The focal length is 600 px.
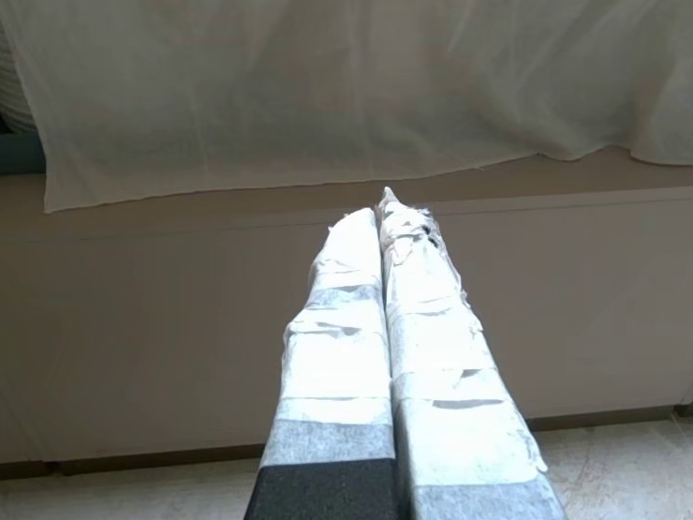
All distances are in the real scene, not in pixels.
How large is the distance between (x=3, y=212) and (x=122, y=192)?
10.8cm

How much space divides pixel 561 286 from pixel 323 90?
31.7 cm

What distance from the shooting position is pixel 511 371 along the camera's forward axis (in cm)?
71.6

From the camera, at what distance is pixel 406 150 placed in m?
0.570

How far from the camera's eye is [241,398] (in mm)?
699

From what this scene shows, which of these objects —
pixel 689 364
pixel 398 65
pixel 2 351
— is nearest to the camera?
pixel 398 65

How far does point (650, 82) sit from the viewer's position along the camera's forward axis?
56.1 centimetres

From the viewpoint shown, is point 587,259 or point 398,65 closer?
point 398,65

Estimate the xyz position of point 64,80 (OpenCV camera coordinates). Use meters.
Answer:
(-0.246, -0.156, 0.512)

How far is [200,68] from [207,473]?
0.520m

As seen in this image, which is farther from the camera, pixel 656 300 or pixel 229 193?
pixel 656 300

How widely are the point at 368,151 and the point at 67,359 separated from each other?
0.383 meters

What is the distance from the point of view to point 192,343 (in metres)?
0.629

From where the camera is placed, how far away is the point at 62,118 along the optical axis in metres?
0.532

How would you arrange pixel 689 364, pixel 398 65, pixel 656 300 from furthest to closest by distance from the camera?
pixel 689 364
pixel 656 300
pixel 398 65

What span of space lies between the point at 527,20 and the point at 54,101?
0.428m

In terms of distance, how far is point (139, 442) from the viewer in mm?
734

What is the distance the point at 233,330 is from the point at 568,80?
0.411 meters

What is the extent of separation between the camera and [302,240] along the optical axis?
0.556 m

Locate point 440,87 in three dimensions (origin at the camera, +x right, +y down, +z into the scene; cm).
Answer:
(8.6, -15.8, 55.4)

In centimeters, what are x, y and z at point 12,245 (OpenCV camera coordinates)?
(-29.8, -1.2, 52.3)

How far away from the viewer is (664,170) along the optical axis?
0.578 m
